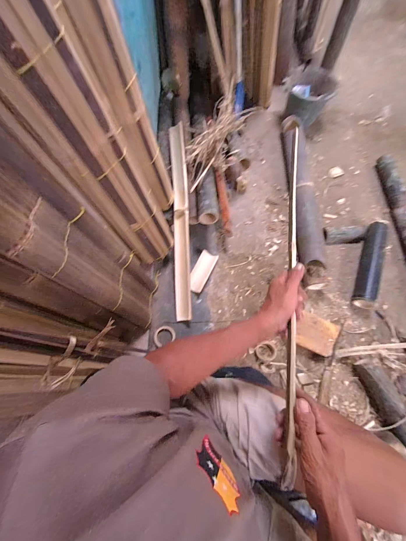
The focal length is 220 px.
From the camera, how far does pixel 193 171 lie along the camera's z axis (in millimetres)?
817

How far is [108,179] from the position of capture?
464 millimetres

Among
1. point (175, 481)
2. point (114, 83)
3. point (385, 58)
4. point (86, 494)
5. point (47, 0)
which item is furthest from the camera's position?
point (385, 58)

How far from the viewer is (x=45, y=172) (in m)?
0.384

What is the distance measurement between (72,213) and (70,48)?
9.64 inches

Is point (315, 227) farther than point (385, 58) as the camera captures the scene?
No

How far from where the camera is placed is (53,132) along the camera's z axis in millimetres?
361

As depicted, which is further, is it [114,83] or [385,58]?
[385,58]

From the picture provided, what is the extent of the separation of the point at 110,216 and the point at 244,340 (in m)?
0.425

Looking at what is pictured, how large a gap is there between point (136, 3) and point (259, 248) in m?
0.802

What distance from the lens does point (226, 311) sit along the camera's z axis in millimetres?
804

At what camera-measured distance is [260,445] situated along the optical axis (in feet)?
1.298

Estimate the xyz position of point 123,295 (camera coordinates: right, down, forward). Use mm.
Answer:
(-200, 62, 555)

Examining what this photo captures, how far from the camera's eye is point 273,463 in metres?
0.381

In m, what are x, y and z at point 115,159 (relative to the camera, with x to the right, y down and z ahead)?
(-0.179, -0.227, 0.450)

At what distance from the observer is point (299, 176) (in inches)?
35.52

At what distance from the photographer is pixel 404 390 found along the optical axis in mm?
711

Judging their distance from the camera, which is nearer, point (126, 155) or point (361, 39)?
point (126, 155)

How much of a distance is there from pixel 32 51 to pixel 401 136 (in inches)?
61.51

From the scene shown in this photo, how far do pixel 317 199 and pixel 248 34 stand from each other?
2.476 ft

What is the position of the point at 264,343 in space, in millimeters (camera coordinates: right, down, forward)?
(211, 248, 754)

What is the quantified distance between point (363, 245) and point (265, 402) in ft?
2.521

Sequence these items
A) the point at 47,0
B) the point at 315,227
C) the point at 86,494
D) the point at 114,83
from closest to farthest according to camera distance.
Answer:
the point at 86,494 < the point at 47,0 < the point at 114,83 < the point at 315,227
